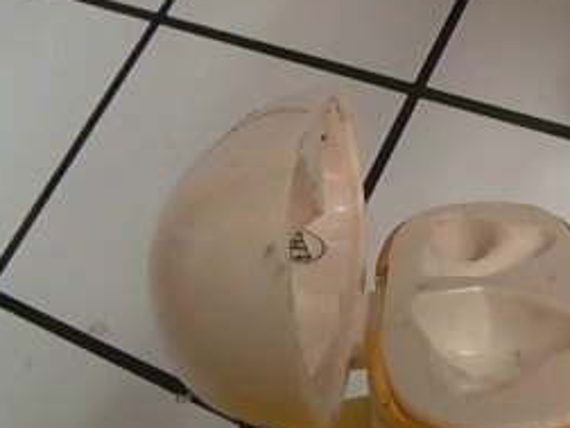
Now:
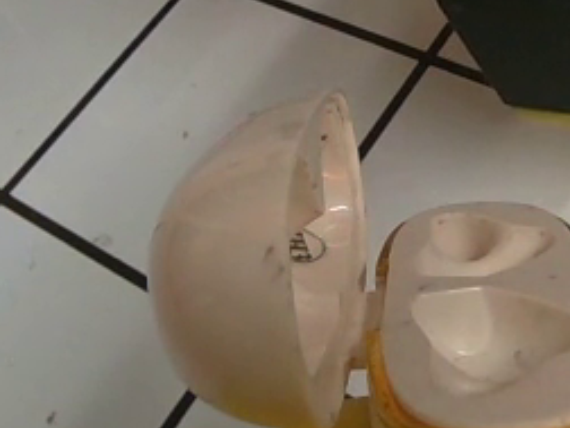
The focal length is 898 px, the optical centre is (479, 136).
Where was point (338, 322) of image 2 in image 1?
on the gripper
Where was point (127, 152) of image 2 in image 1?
[112, 228]
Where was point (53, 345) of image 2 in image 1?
out of view
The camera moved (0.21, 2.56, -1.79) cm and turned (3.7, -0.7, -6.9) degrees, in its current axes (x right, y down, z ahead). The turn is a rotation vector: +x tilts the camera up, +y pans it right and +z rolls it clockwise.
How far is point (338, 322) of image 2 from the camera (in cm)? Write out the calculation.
In image 1: it moves with the camera, so can't triangulate
Depth by eye ≈ 8.0 cm
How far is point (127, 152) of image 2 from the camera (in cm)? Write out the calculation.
In image 1: (112, 228)
Lens distortion: small
Corrected for the turn = (112, 228) rotated by (-3.7, 0.7, 6.9) degrees = (110, 242)
Parallax in y = 242 − 152 = 90 px
Pixels from centre = 242 − 136 = 106 px
Depth = (focal length × move down − pixels from centre × move ahead) ÷ parallax = (898 × 2.56 − 106 × (-1.79)) ÷ 90 = (2298.88 − (-189.74)) ÷ 90 = 2488.62 ÷ 90 = 27.7 cm
